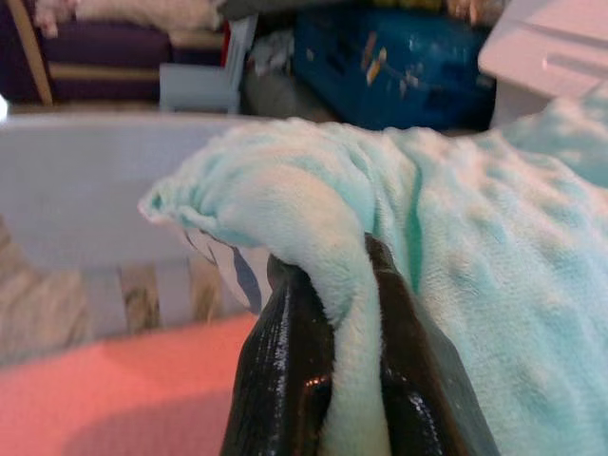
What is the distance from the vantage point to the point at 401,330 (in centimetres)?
6.2

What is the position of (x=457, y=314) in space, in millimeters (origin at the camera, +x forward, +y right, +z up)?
(90, 35, -20)

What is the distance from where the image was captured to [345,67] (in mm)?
897

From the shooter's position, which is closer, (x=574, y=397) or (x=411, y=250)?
(x=574, y=397)

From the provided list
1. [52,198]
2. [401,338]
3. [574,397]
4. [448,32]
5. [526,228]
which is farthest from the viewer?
[448,32]

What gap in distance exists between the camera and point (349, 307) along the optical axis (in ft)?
0.21

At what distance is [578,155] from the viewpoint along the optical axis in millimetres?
160

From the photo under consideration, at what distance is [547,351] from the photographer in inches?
3.39

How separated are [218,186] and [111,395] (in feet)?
1.50

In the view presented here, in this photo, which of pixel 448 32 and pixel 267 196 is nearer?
pixel 267 196

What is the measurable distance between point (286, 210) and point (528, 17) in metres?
0.76

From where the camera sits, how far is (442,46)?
712mm

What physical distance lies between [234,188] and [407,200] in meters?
0.05

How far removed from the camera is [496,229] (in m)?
0.11

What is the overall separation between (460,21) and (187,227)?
0.94m

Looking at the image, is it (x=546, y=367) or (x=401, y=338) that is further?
(x=546, y=367)

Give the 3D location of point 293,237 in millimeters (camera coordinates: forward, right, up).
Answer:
(73, -3, -2)

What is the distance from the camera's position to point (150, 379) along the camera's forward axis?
1.600ft

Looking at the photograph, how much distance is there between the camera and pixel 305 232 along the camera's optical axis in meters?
0.07

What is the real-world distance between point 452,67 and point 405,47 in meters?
0.10

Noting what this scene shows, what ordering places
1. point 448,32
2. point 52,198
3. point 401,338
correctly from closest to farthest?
point 401,338
point 52,198
point 448,32

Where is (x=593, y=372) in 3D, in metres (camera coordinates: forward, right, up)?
(0.084, 0.062, -0.032)

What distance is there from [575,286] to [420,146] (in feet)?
0.25
